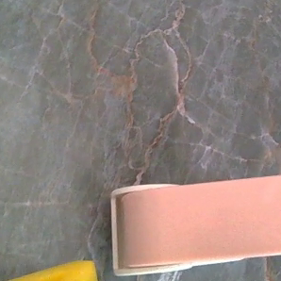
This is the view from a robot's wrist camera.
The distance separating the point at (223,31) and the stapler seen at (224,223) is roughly 11.4 centimeters.
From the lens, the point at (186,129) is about 16.1 centimeters away.
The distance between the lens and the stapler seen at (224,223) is 11.1 centimeters.
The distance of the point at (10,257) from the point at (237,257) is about 7.0 centimeters.
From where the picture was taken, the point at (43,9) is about 14.8 centimeters away.
